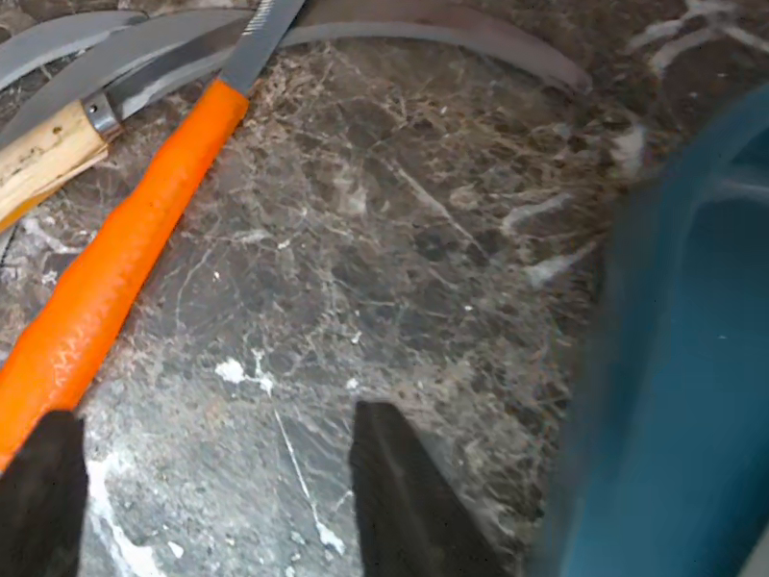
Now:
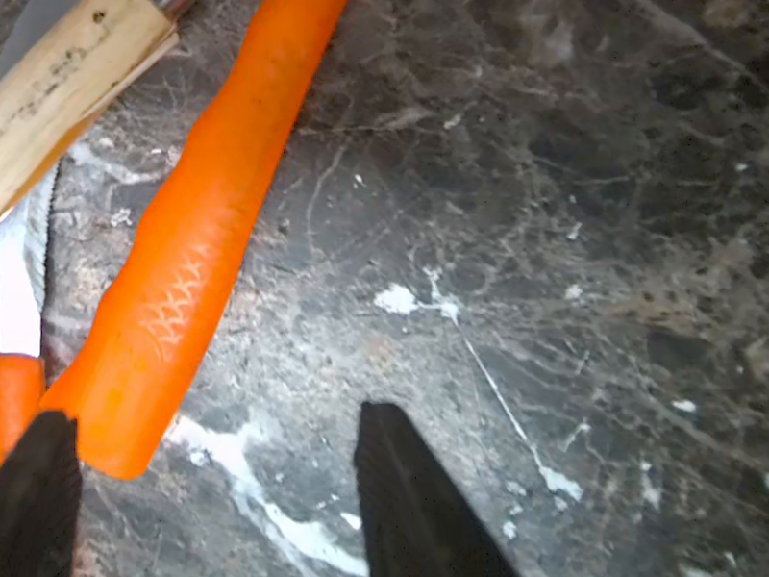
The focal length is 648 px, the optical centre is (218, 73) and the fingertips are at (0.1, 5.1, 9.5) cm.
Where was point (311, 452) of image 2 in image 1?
[154, 485]
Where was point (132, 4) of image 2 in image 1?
[79, 125]
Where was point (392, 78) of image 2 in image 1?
[248, 207]
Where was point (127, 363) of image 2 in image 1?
[30, 386]
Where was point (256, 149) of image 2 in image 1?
[146, 239]
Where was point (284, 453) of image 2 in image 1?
[133, 484]
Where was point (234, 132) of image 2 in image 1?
[134, 225]
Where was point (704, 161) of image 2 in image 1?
[444, 299]
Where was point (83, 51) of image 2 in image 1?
[41, 150]
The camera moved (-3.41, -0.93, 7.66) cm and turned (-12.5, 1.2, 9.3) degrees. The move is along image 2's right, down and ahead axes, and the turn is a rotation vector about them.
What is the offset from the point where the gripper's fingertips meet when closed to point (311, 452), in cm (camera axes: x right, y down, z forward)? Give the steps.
Match in image 1: (154, 485)
Lens distortion: small
Without the rotation = (154, 485) rotated by (12.5, -1.2, -9.3) degrees = (197, 314)
Disparity in y = 314 - 452 = -138 px
Pixels from centre = 314 - 73 = 241 px
Depth = (focal length * move down - pixels from centre * move ahead) / disparity = (648 * (-0.93) - 241 * 7.66) / (-138) = (-602.64 - 1846.06) / (-138) = -2448.7 / (-138) = 17.7 cm
Right of the camera ~ 2.6 cm
Down from the camera ~ 9.6 cm
From the fingertips = (right, down, depth) - fingertips = (2.6, 9.6, 17.7) - (0.1, 5.1, 9.5) = (2.5, 4.5, 8.2) cm
Between the fingers? no
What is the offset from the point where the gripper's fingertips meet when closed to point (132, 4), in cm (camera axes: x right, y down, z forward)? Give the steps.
Match in image 1: (79, 125)
Lens distortion: small
Without the rotation = (79, 125) rotated by (12.5, -1.2, -9.3) degrees = (63, 7)
Disparity in x = 63 - 132 = -69 px
Pixels from centre = 63 - 218 = -155 px
Depth = (focal length * move right - pixels from centre * move ahead) / disparity = (648 * (-3.41) - (-155) * 7.66) / (-69) = (-2209.68 - (-1187.3)) / (-69) = -1022.38 / (-69) = 14.8 cm
Right of the camera = (x - centre x) * depth / focal length = (132 - 218) * 14.8 / 648 = -2.0 cm
Down from the camera = (y - centre y) * depth / focal length = (4 - 73) * 14.8 / 648 = -1.6 cm
From the fingertips = (right, down, depth) - fingertips = (-2.0, -1.6, 14.8) - (0.1, 5.1, 9.5) = (-2.1, -6.7, 5.3) cm
Between the fingers? no
